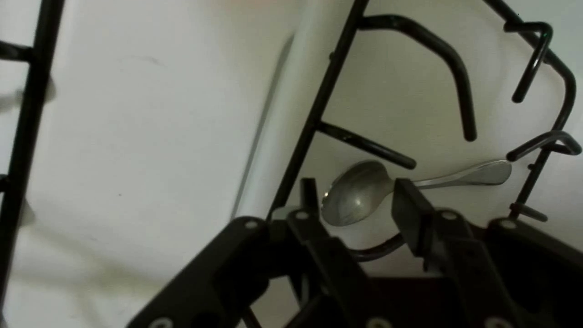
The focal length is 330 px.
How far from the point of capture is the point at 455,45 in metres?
0.21

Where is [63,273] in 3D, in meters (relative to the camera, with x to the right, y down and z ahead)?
(-0.114, 0.054, 0.165)

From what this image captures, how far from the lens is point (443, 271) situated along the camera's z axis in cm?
10.0

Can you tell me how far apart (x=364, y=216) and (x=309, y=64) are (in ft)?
0.35

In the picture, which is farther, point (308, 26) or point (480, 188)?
point (480, 188)

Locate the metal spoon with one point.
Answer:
(357, 196)

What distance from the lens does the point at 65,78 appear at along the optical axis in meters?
0.14

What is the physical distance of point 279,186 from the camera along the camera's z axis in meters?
0.20

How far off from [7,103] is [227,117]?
0.09 meters

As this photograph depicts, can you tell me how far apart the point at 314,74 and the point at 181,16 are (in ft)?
0.24

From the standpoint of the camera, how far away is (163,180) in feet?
0.57

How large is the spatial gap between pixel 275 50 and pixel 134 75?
0.07 meters

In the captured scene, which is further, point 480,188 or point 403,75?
point 480,188

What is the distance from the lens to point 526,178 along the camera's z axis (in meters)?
0.30

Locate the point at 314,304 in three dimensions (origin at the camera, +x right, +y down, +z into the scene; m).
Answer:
(0.005, 0.036, 0.086)

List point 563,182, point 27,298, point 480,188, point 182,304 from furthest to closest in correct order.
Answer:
point 563,182 > point 480,188 > point 27,298 > point 182,304

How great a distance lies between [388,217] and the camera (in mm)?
234

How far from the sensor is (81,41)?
0.467ft
